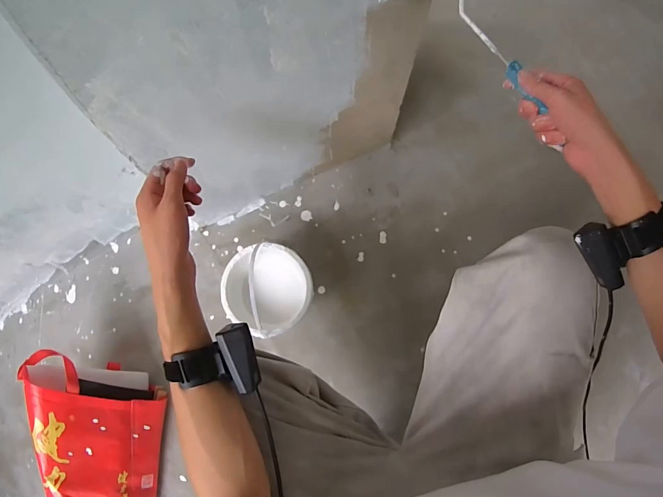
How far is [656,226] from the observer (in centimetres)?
27.2

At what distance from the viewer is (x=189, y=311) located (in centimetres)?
38.1

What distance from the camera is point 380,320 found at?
871mm

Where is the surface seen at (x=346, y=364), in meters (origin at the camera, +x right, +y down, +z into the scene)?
(0.028, 0.256, 0.845)

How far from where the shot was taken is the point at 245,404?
1.286 ft

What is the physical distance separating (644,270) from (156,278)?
47.7 cm

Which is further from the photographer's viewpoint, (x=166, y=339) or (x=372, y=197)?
(x=372, y=197)

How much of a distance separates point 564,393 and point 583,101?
334mm

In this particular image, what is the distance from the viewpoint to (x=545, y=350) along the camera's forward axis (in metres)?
0.379

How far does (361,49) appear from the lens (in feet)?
1.789

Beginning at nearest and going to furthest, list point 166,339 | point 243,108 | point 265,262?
1. point 166,339
2. point 243,108
3. point 265,262

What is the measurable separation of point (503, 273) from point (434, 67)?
0.772m

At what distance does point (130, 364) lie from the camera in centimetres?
83.4

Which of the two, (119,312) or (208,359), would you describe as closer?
(208,359)

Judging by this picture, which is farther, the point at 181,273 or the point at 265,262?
the point at 265,262

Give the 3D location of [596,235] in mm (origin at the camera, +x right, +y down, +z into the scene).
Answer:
(252, -12, 314)

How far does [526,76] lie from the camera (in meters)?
0.357

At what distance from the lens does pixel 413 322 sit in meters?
0.867

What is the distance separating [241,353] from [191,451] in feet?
0.396

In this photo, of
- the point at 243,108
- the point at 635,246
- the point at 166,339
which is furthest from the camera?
the point at 243,108

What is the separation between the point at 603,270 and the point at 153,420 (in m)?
0.861

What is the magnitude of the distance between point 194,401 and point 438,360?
0.314 meters

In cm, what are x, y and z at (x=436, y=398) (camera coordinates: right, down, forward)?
(12.9, 19.4, 46.4)
